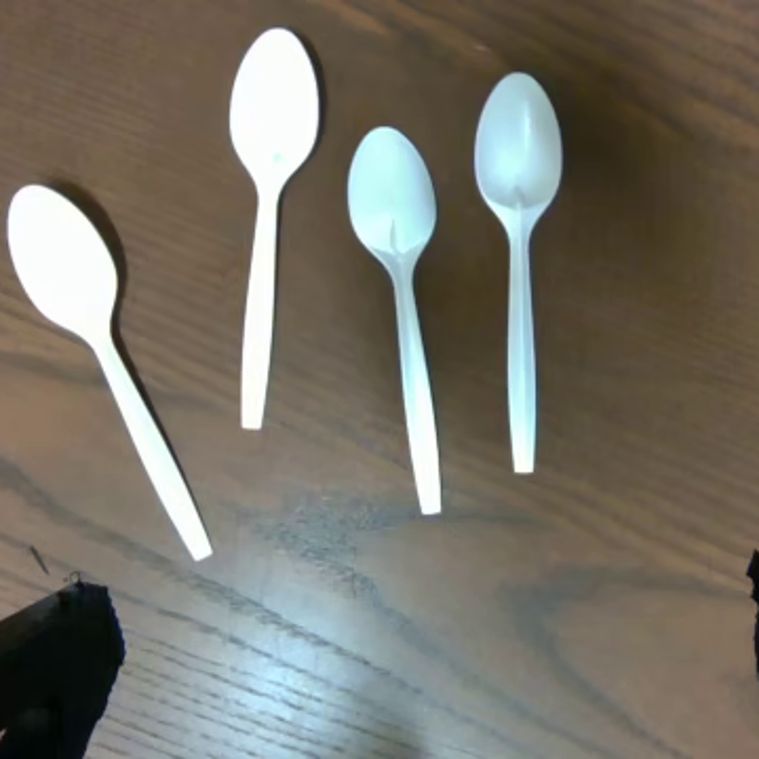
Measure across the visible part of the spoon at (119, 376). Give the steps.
True span: about 16.9 cm
Opposite edges: (26, 189), (208, 553)
Apparent span = sqrt((208 - 26)^2 + (553 - 189)^2) = 407 px
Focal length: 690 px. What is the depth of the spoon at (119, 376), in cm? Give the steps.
Depth = focal length * true span / apparent span = 690 * 16.9 / 407 = 28.7 cm
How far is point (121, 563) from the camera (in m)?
0.284
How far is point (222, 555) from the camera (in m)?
0.285
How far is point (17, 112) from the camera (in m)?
0.295
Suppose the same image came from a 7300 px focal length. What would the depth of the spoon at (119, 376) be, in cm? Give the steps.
Depth = focal length * true span / apparent span = 7300 * 16.9 / 407 = 303.1 cm
